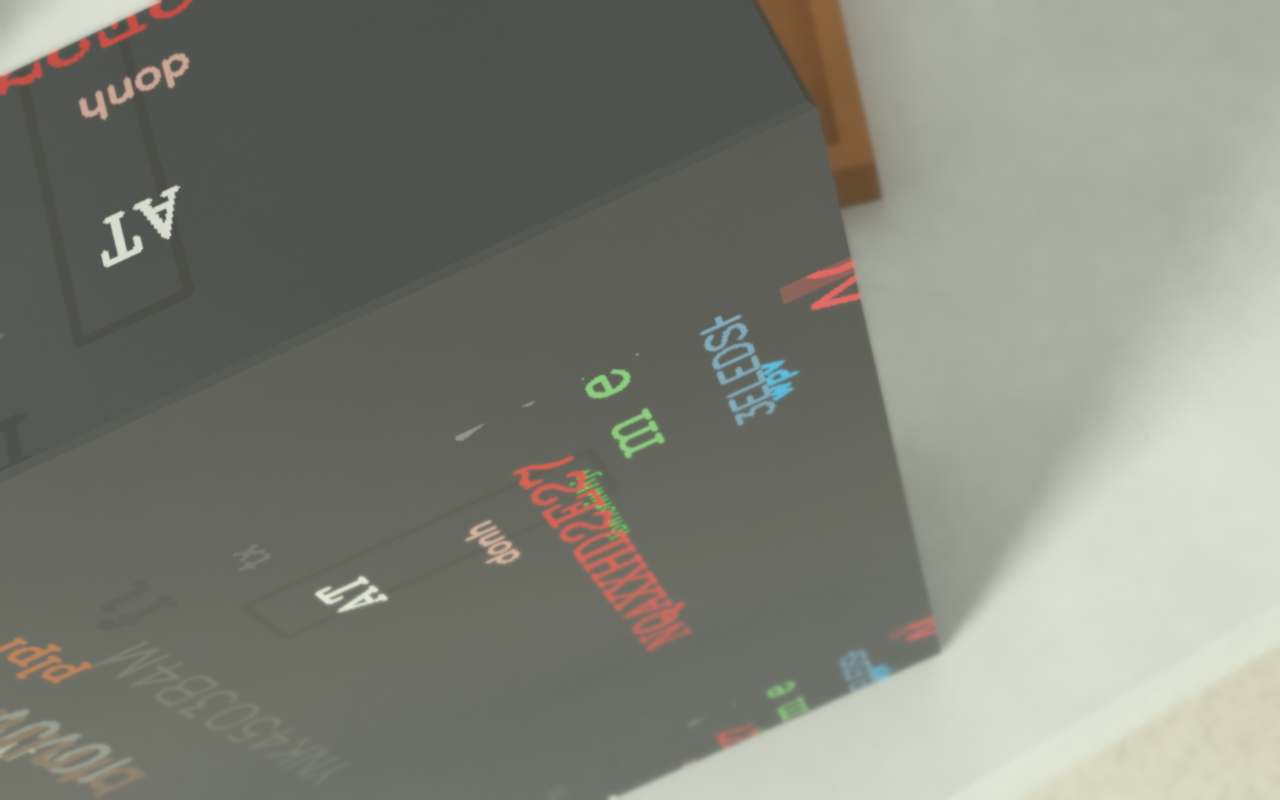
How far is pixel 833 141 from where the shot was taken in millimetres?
415

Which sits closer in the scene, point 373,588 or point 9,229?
point 9,229

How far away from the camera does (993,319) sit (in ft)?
1.262

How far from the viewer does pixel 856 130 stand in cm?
39.7

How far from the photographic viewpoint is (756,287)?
0.199 metres

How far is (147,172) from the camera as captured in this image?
0.192 metres

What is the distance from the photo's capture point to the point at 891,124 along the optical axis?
1.367 feet

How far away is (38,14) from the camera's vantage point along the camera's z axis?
51.3 cm

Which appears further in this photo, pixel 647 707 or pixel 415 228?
pixel 647 707

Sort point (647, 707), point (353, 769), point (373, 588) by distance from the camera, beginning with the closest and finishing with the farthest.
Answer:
point (373, 588) < point (353, 769) < point (647, 707)

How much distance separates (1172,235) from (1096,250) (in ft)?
0.060

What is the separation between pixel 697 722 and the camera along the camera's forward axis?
1.085 ft

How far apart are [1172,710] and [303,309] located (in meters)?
1.159

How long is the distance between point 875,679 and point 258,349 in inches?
8.23

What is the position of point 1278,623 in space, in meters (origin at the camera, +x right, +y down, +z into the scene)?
(0.140, 0.049, 0.345)

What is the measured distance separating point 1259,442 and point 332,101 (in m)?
0.247

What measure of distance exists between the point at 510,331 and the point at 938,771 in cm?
19.4

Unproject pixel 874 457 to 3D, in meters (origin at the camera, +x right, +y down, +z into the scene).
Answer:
(0.038, 0.009, 0.254)

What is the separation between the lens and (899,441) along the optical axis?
1.235 ft

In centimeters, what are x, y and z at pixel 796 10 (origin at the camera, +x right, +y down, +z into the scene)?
(4.3, -10.8, 43.7)

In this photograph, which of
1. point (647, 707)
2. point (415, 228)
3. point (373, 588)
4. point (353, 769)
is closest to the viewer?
point (415, 228)

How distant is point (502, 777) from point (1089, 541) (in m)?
0.141
